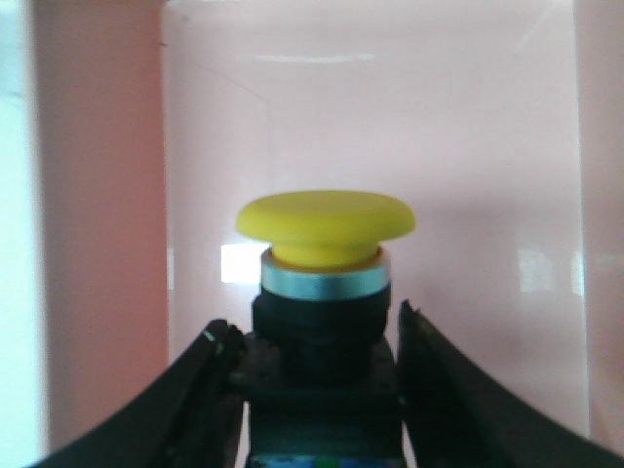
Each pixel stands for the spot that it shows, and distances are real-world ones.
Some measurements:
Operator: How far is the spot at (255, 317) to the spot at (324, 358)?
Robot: The estimated distance from the spot at (324, 358) to the spot at (255, 317) is 1.8 centimetres.
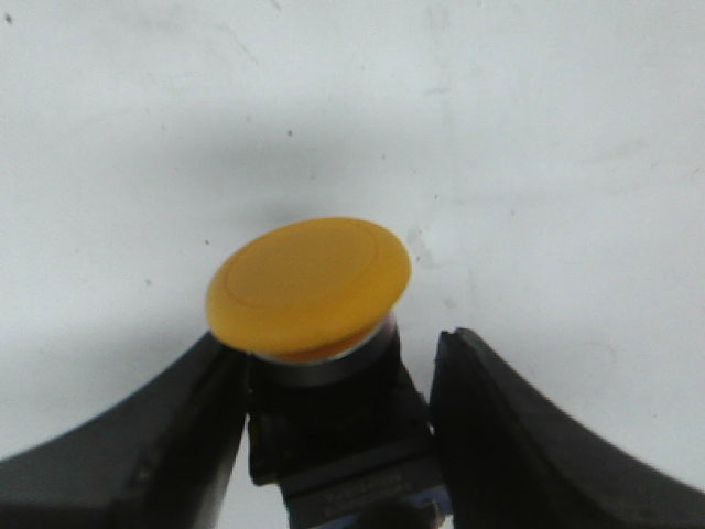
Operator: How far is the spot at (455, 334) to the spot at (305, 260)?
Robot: The estimated distance from the spot at (305, 260) to the spot at (455, 334) is 3.4 centimetres.
